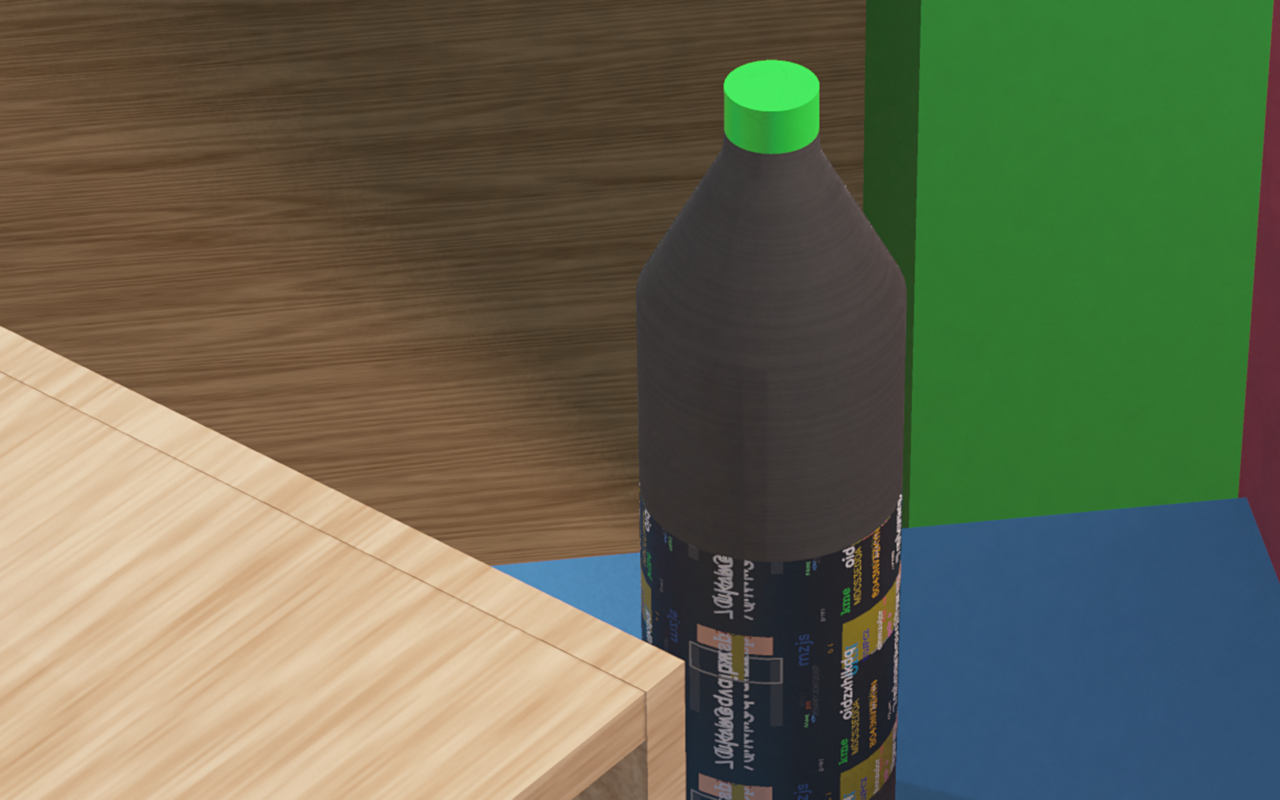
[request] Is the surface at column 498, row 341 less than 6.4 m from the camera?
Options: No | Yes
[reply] Yes
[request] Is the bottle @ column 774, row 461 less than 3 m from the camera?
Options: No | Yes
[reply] Yes
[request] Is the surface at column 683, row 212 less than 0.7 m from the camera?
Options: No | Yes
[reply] No
